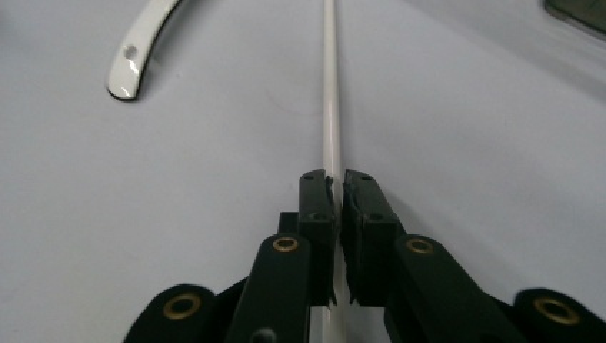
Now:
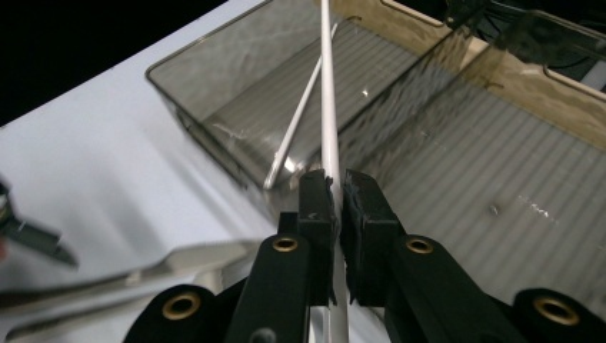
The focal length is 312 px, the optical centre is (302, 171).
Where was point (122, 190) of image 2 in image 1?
out of view
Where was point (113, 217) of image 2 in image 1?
out of view
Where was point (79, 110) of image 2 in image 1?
out of view
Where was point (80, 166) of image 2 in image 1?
out of view
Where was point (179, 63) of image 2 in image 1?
out of view
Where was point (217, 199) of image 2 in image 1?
out of view
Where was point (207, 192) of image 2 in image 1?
out of view
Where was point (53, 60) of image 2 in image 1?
out of view
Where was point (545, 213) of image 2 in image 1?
out of view
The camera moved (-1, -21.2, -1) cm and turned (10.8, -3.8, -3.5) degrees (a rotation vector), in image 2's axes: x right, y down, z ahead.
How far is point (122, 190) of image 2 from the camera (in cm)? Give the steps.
Match in image 1: out of view, so can't triangulate
Estimated depth ≈ 28.1 cm
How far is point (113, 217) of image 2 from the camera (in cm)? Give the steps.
Match in image 1: out of view, so can't triangulate
Estimated depth ≈ 26.7 cm
